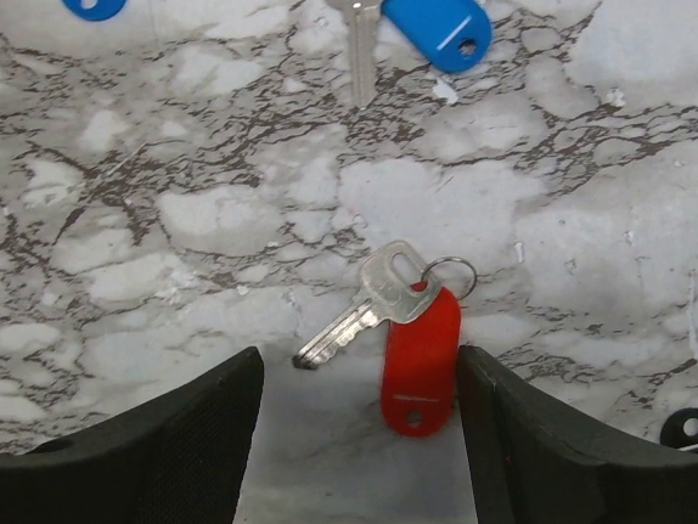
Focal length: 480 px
Operator: Lateral offset direction of the blue-tagged key near [438, 27] relative to the TCP: left or right? Answer in a sentence.
Robot: Measured against the claw, the blue-tagged key near [438, 27] lies right.
Operator: gripper to the red-tagged key near [421, 358]: go left or go right? Answer in a sentence.
Robot: The side of the gripper that the red-tagged key near [421, 358] is on is the right.
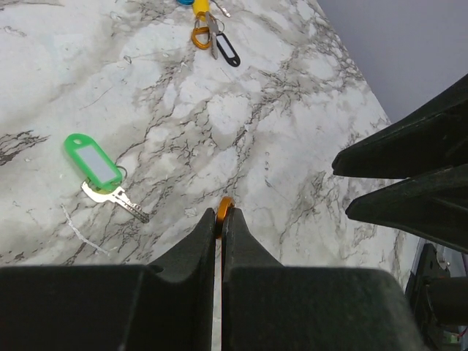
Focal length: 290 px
Operator: Lateral offset direction of the green key tag near [93, 161] relative to the TCP: left or right? Answer in a sentence.
Robot: Measured against the claw, the green key tag near [93, 161] lies left.
